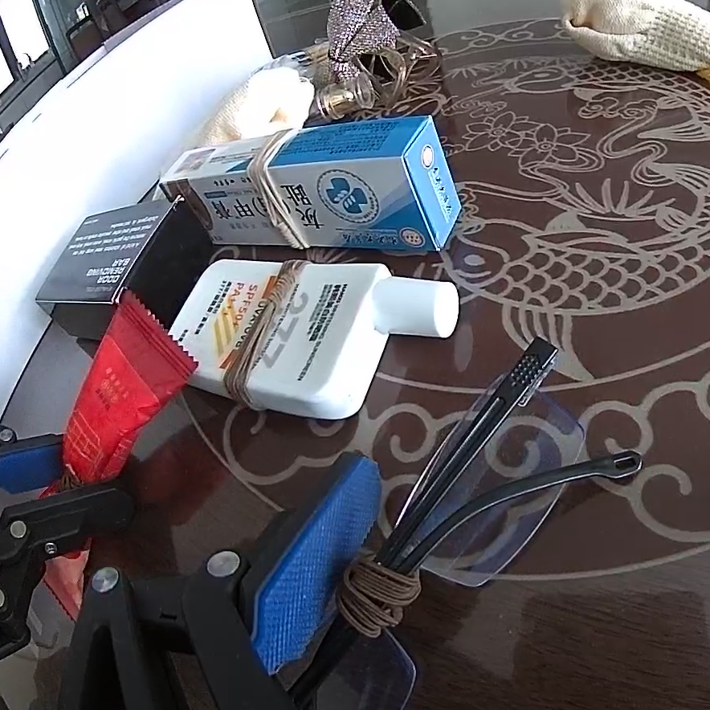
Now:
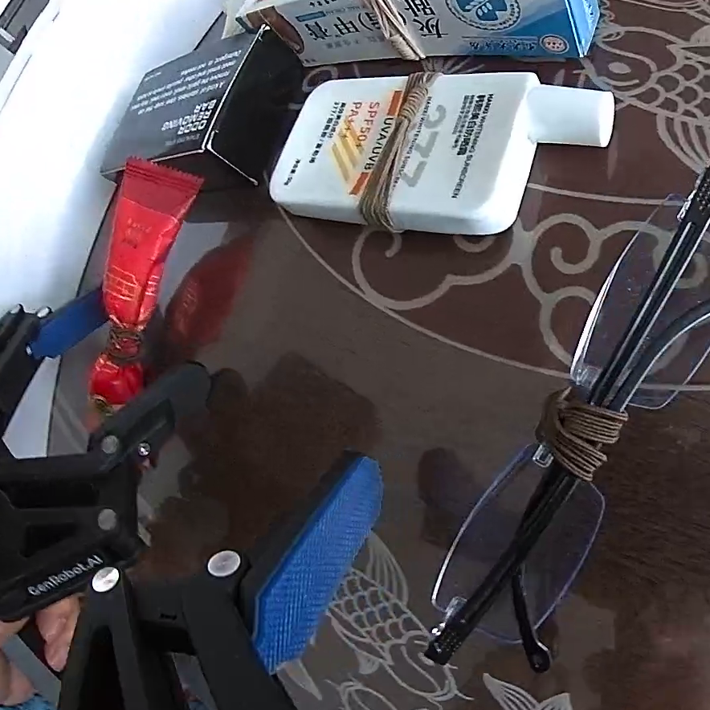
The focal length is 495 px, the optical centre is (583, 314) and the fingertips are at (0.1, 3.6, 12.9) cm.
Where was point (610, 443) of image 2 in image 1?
[401, 609]
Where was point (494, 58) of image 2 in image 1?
[366, 251]
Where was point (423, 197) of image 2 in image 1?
[275, 377]
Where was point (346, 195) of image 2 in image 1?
[217, 369]
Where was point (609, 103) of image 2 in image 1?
[450, 294]
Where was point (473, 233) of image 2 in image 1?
[321, 417]
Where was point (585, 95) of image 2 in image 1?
[429, 286]
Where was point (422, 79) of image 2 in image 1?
[292, 266]
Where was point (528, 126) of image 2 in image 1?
[374, 316]
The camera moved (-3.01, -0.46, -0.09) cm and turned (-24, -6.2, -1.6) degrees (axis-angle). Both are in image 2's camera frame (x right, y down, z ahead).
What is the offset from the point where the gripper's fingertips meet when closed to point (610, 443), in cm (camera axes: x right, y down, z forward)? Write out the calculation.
Match in image 1: (401, 609)
Lens distortion: too large to triangulate
Depth ≈ 10.8 cm
Right of the camera = (x − centre x) × depth / focal length = (610 − 583) × 10.8 / 495 = 0.6 cm
Down from the camera = (y − centre y) × depth / focal length = (443 − 314) × 10.8 / 495 = 2.8 cm
From the fingertips = (right, down, depth) − fingertips = (0.6, 2.8, 10.8) − (0.1, 3.6, 12.9) = (0.5, -0.8, -2.1) cm
Between the fingers? maybe
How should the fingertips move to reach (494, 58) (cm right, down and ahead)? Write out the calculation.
Match in image 1: (366, 251)
Lens distortion: too large to triangulate
Depth ≈ 15.4 cm
Right of the camera ≈ -3.1 cm
Down from the camera ≈ -9.0 cm
From the fingertips = (right, down, depth) − fingertips = (-3.1, -9.0, 15.4) − (0.1, 3.6, 12.9) = (-3.2, -12.6, 2.5) cm
Between the fingers? no
